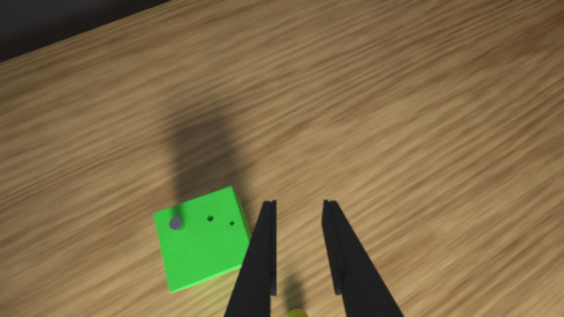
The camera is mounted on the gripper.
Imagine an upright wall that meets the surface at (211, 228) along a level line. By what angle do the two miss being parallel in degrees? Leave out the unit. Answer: 90
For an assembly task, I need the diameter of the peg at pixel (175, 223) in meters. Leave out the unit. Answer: 0.012
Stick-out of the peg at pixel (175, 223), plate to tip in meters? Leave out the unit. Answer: 0.011
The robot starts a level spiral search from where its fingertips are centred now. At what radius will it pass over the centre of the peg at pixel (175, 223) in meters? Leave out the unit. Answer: 0.108
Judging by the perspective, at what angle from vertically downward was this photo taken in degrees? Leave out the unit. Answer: 21
